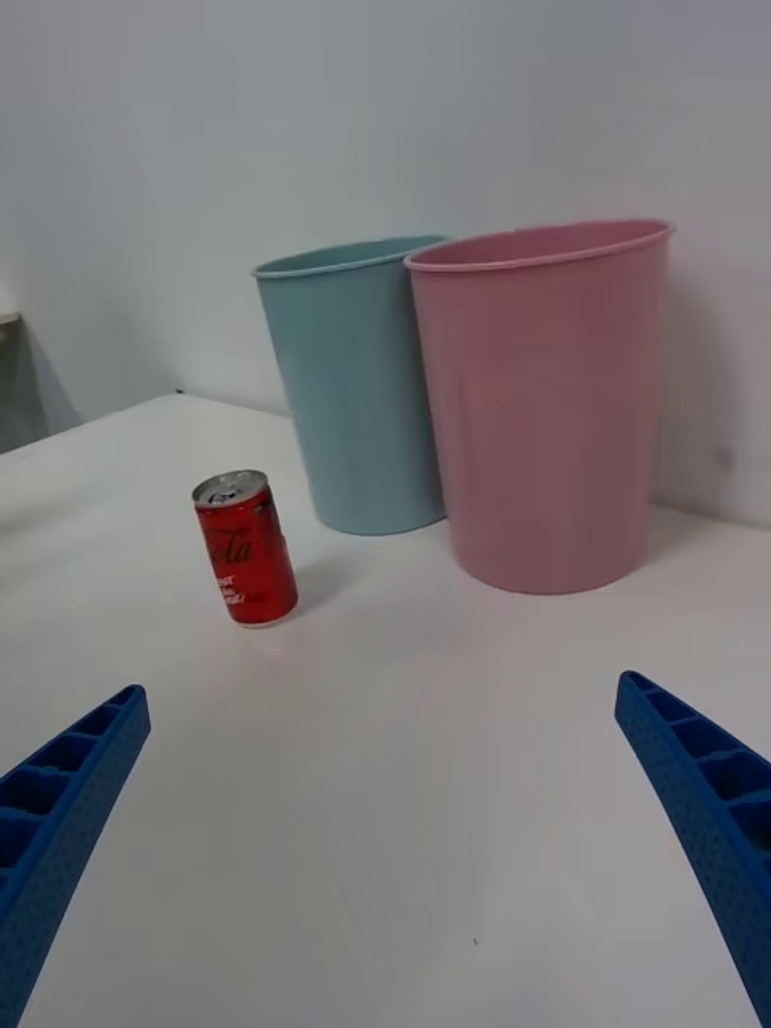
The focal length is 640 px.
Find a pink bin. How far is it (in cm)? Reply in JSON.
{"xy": [542, 379], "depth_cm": 36.4}
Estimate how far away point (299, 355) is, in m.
0.48
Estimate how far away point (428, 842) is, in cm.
29.0
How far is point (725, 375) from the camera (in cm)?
44.9
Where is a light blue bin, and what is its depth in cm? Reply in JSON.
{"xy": [346, 344], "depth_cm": 46.3}
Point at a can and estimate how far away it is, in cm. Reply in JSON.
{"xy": [248, 551], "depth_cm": 42.4}
